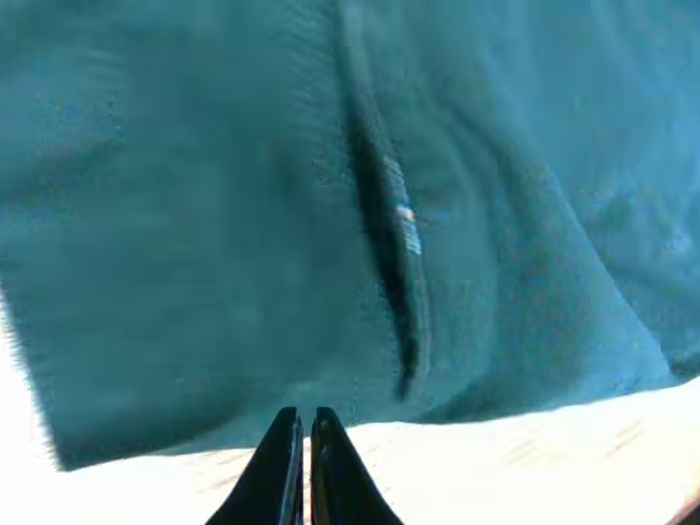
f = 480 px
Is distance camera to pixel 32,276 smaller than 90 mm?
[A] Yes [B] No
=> B
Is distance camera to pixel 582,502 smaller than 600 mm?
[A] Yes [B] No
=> A
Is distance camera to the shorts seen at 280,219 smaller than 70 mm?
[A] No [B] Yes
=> A
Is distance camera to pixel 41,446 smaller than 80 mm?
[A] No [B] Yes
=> A
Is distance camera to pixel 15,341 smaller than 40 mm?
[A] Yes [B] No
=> B
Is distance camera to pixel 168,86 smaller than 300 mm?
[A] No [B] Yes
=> B
